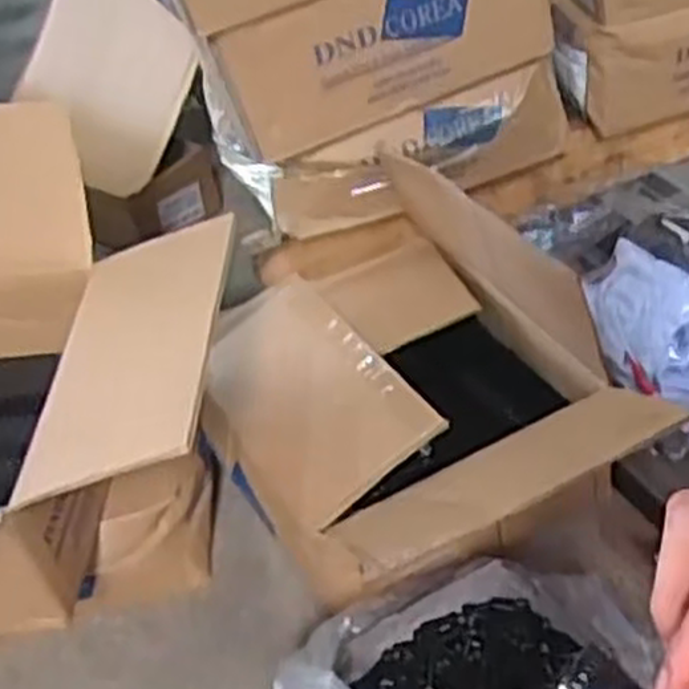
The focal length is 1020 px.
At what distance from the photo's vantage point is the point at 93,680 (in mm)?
887

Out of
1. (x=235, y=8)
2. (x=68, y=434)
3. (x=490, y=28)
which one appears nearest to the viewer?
(x=68, y=434)

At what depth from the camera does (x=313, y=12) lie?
0.872 m

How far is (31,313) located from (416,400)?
13.63 inches

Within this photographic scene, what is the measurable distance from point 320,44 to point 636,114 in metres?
0.384

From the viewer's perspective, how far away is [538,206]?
43.85 inches

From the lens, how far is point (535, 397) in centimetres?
91.7

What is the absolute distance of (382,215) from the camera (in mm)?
1045

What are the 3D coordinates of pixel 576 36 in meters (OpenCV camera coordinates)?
(0.249, -0.327, 1.063)

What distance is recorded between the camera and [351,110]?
94.0 centimetres

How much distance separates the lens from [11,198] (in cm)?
88.6

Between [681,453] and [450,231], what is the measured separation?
0.297 metres

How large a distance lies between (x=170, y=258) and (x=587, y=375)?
0.355m

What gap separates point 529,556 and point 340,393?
23.6 centimetres

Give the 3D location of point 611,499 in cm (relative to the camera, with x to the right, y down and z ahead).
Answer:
(24.5, 14.2, 90.6)

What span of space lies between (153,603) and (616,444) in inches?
17.65

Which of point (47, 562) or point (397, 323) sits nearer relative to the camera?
point (47, 562)

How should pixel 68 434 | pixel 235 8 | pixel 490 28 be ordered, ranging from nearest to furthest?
pixel 68 434, pixel 235 8, pixel 490 28

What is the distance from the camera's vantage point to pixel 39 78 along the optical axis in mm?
1318

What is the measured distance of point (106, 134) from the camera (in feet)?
4.381

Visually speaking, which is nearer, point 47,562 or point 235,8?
point 47,562

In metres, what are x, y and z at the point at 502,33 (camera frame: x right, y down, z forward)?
(0.151, -0.292, 0.952)
